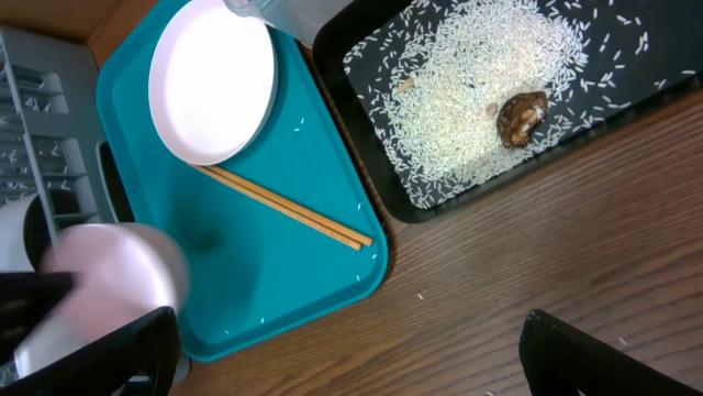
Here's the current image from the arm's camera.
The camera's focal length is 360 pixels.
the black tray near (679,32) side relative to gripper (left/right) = right
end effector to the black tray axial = 186mm
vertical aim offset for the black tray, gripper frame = 72mm up
